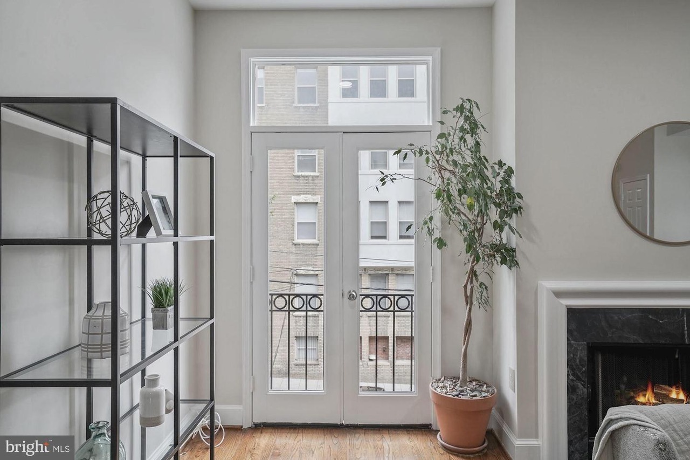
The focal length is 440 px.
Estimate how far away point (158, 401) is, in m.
1.724
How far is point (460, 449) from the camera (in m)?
2.674
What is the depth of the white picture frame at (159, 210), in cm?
187.6
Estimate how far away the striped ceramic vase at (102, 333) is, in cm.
141.3
